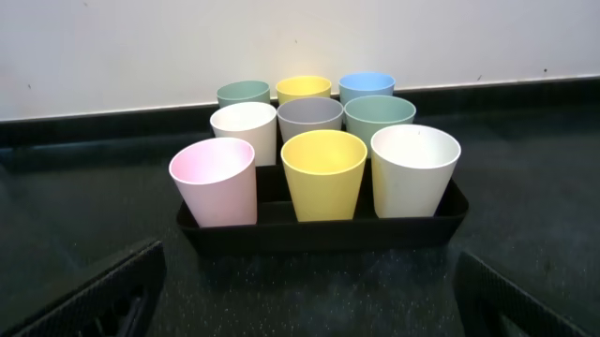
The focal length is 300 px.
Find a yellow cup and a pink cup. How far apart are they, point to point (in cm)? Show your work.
Yellow cup: at (323, 153), depth ~ 31.9 cm
Pink cup: at (211, 167), depth ~ 32.0 cm
Difference in the image plane ~ 11.9 cm
Depth difference = 32.0 - 31.9 = 0.1 cm
Total distance = sqrt(difference in the image plane**2 + depth difference**2) = sqrt(11.9**2 + 0.1**2) = 11.9 cm
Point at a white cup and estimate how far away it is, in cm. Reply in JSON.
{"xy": [415, 149], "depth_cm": 31.6}
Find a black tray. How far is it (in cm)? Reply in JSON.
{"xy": [367, 232], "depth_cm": 28.3}
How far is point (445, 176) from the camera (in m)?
0.266
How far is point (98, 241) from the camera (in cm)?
33.1
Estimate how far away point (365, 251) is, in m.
0.294
